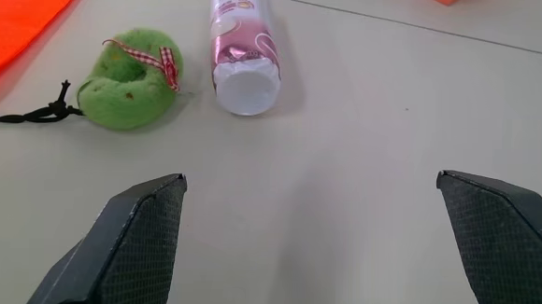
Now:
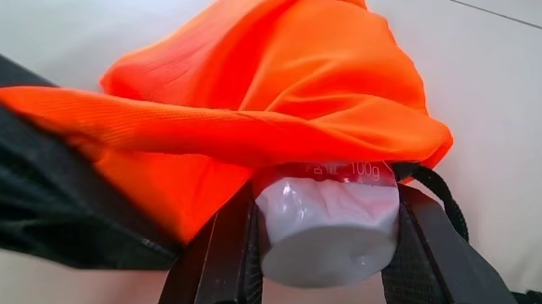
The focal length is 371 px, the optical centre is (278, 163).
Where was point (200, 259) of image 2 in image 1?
on the gripper
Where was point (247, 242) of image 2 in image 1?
on the gripper
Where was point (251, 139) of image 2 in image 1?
out of view
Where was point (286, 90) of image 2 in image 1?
out of view
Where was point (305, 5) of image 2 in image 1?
out of view
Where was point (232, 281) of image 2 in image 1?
on the gripper
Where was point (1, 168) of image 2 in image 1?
out of view
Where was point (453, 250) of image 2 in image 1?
on the gripper
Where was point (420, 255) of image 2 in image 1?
on the gripper
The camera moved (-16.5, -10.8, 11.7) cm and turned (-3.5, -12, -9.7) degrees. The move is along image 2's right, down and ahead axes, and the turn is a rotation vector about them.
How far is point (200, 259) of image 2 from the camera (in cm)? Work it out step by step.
Match in image 1: it moves with the camera, so can't triangulate
Estimated depth ≈ 6.5 cm
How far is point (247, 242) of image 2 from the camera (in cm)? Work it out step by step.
Match in image 1: it moves with the camera, so can't triangulate
Estimated depth ≈ 6.6 cm
